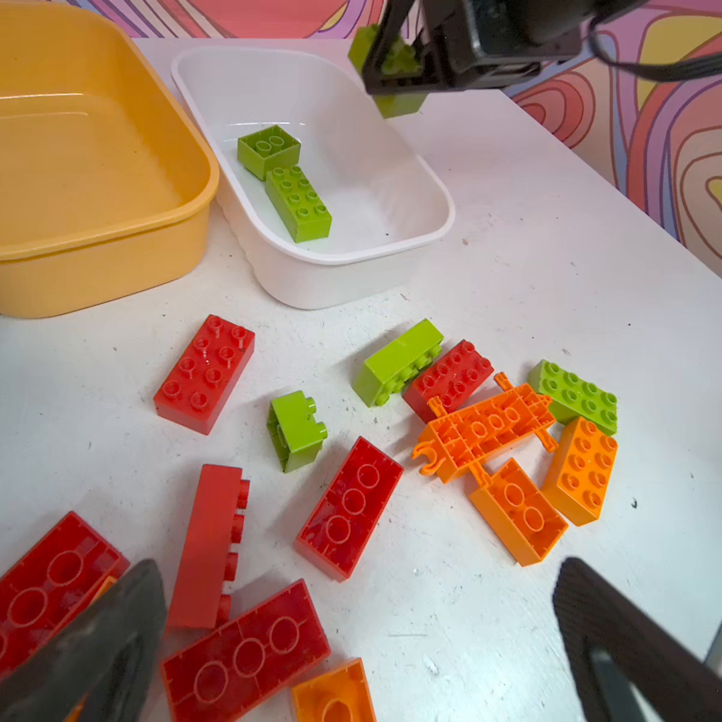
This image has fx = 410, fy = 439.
* **required jaw opening for the small green brick located at column 405, row 357:** 27 millimetres
* **required jaw opening for the studs-up brick located at column 193, row 394:** 34 millimetres
* **3D distance between the lime green brick located at column 297, row 434 and the small green brick located at column 405, row 357:** 90 millimetres
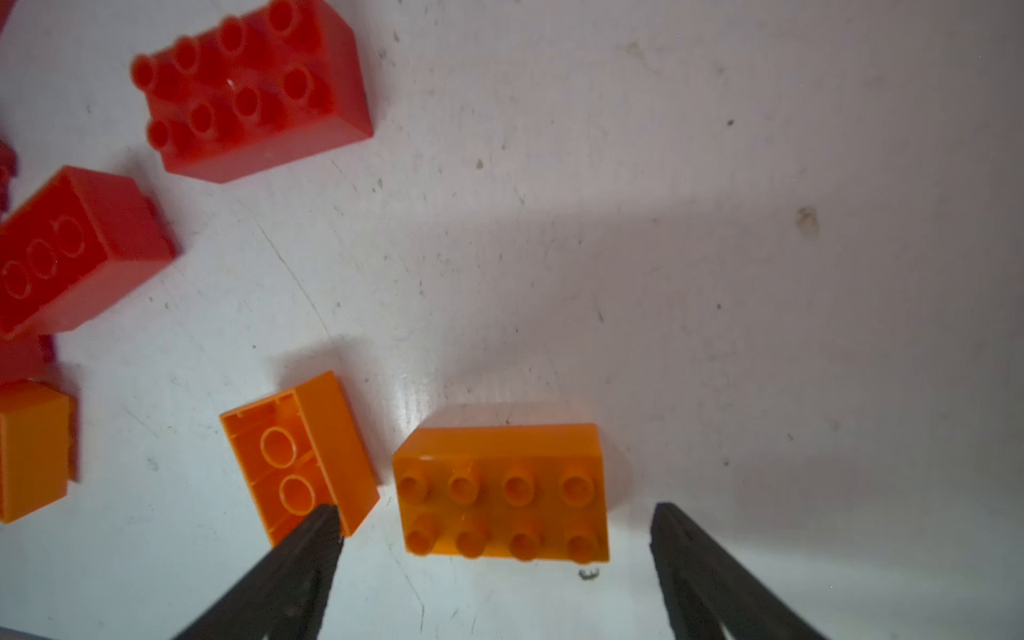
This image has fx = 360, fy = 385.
* **3D distance between the orange brick located at column 499, row 489 and the studs-up red lego located at column 254, row 92:** 127 millimetres
